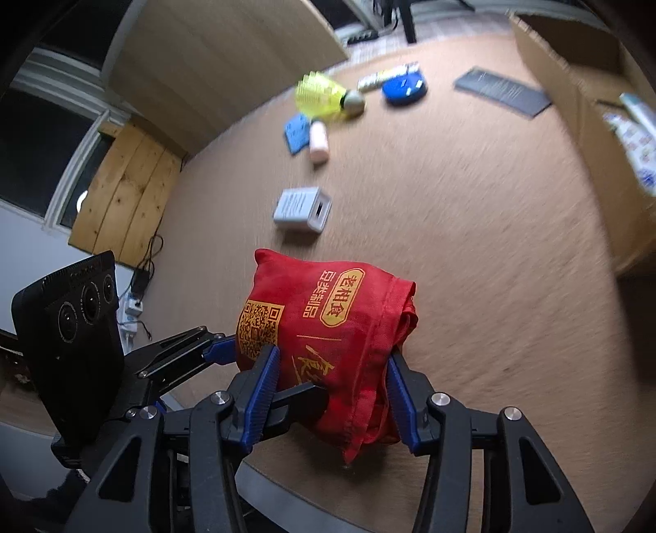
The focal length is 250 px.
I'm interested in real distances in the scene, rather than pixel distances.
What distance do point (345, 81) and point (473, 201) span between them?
27.6 centimetres

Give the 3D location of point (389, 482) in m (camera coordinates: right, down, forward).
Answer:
(0.041, 0.136, 0.132)

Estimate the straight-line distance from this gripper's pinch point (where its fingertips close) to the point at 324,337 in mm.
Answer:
20

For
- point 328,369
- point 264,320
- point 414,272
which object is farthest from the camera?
point 414,272

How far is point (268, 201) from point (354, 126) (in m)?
0.133

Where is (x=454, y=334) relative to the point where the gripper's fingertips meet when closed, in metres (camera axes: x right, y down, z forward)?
(0.075, -0.006, 0.010)

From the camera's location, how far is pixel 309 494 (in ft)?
0.530

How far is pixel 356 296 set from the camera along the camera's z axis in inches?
4.61

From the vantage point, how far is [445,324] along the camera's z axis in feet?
0.473

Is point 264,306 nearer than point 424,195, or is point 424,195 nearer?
point 264,306

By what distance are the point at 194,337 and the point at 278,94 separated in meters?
0.478

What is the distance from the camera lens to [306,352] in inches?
4.55

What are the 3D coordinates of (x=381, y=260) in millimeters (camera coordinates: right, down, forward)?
(38, -18, 181)

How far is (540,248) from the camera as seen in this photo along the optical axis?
0.378ft

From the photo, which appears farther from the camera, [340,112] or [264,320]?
[340,112]

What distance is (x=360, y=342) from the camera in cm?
10.7

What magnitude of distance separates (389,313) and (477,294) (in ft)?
0.231

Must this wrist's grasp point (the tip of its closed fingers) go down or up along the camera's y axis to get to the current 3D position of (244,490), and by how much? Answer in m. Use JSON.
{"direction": "down", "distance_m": 0.190}

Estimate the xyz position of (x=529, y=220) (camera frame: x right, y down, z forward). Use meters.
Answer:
(0.129, -0.041, 0.122)

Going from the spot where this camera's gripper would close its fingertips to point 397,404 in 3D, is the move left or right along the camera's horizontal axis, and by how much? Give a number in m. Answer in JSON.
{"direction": "right", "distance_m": 0.024}

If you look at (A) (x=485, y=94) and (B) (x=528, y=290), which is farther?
(A) (x=485, y=94)

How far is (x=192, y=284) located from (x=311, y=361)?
329 millimetres

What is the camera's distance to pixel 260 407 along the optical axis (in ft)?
0.264

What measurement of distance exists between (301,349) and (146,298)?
2.094ft

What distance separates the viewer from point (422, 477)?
0.121m

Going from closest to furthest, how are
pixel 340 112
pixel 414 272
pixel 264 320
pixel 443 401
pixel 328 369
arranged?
pixel 443 401
pixel 328 369
pixel 264 320
pixel 414 272
pixel 340 112

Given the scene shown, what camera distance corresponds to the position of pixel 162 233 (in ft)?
1.902
